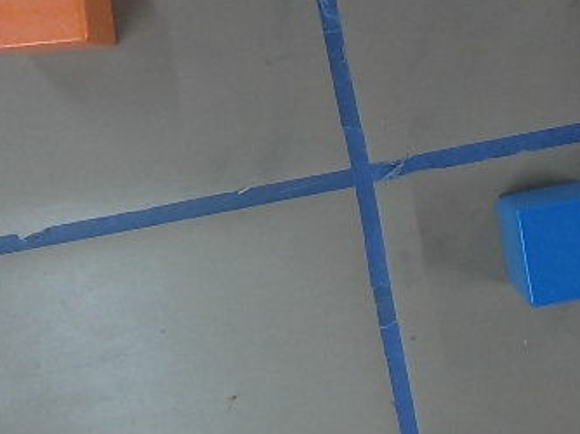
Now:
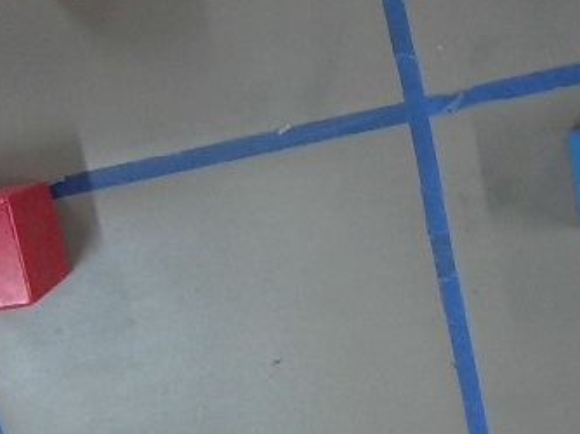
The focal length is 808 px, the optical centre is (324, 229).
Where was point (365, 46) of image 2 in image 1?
[316, 119]
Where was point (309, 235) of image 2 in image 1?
[265, 284]
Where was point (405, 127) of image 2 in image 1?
[352, 191]
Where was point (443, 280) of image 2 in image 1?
[385, 327]
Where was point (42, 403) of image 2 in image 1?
[21, 431]
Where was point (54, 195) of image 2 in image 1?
[37, 244]
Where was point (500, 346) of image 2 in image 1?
[436, 388]
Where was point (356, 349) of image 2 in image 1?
[306, 388]
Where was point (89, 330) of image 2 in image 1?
[65, 366]
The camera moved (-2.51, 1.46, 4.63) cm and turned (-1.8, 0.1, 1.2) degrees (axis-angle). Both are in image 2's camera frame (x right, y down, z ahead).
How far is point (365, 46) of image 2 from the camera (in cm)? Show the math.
Match in image 1: (316, 119)
Lens distortion: small
With the camera's turn undone = (316, 119) rotated by (1.8, -0.1, -1.2) degrees = (312, 93)
Shift in x = 312 − 365 = -53 px
Pixels from centre = 312 − 324 = -12 px
Depth = (focal length × move right − pixels from centre × move ahead) ÷ shift = (808 × (-2.51) − (-12) × 4.63) ÷ (-53) = (-2028.08 − (-55.56)) ÷ (-53) = -1972.52 ÷ (-53) = 37.2 cm
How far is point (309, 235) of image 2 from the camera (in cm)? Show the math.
Match in image 1: (265, 284)
Lens distortion: small
With the camera's turn undone = (265, 284) rotated by (1.8, -0.1, -1.2) degrees = (265, 260)
Shift in x = 265 − 309 = -44 px
Pixels from centre = 265 − 324 = -59 px
Depth = (focal length × move right − pixels from centre × move ahead) ÷ shift = (808 × (-2.51) − (-59) × 4.63) ÷ (-44) = (-2028.08 − (-273.17)) ÷ (-44) = -1754.91 ÷ (-44) = 39.9 cm
